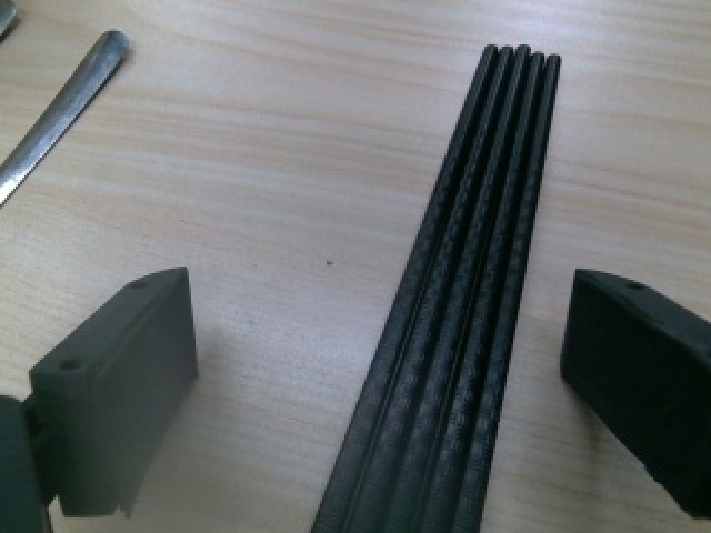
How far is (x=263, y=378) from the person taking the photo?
0.10 meters

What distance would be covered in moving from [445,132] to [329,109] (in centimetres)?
3.3

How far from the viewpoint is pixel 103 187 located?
12.3 cm

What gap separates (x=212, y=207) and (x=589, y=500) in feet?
0.34

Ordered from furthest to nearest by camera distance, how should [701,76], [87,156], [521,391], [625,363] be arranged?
1. [701,76]
2. [87,156]
3. [521,391]
4. [625,363]

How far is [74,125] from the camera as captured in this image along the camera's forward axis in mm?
133

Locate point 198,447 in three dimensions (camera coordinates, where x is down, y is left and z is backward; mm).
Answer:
(36, 31, -95)

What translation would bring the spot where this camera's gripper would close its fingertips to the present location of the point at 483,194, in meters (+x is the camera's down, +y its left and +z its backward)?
(-0.025, -0.028, -0.011)

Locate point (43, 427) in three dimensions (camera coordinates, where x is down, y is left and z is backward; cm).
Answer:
(1.9, 3.7, -5.6)

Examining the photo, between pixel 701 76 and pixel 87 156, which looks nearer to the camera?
pixel 87 156

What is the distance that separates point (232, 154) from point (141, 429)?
8.2 cm

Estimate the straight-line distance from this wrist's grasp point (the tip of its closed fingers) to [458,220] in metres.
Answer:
0.03

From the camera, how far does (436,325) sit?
0.11 m

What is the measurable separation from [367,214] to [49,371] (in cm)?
8.2

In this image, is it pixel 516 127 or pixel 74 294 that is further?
pixel 516 127

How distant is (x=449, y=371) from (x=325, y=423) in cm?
2.8

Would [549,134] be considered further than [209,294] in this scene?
Yes

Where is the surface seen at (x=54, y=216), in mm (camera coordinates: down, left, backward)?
(-13, 76, -119)

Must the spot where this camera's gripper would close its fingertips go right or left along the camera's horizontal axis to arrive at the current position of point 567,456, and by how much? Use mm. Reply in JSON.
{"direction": "right", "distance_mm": 37}

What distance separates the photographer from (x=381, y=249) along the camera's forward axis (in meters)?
0.12

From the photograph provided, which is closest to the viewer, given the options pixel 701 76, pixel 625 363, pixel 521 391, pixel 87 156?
pixel 625 363

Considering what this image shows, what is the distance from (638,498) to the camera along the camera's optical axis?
94 mm

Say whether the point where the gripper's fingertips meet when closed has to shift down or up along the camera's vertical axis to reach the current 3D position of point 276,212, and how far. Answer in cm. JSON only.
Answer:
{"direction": "up", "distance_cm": 2.0}

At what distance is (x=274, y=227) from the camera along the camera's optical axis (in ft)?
0.39

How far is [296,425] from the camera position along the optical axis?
0.10 metres

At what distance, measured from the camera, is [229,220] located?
120mm

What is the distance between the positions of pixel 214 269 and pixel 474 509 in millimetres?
75
